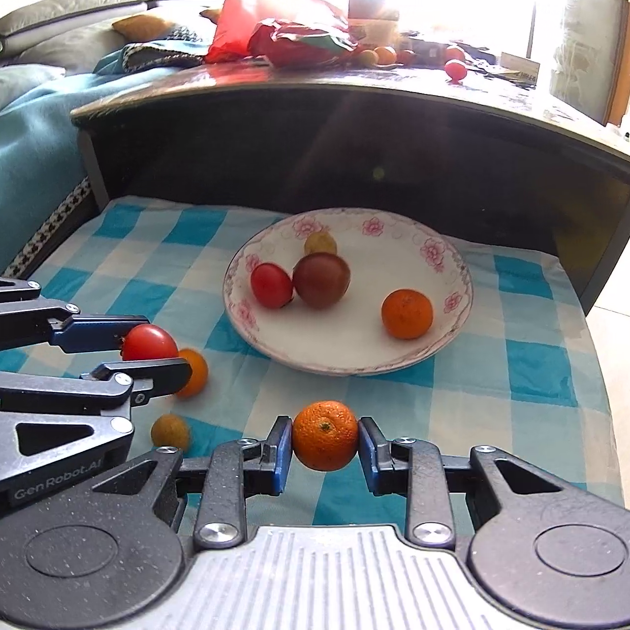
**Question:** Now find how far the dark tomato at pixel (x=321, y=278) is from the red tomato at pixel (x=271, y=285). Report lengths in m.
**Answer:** 0.035 m

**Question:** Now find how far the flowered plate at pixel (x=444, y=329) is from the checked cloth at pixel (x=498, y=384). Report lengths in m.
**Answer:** 0.055 m

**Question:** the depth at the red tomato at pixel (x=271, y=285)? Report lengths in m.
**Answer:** 0.253 m

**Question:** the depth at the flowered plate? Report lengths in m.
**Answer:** 0.227 m

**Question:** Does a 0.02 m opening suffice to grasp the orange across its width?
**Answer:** No

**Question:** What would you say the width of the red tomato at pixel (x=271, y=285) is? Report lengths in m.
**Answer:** 0.031 m

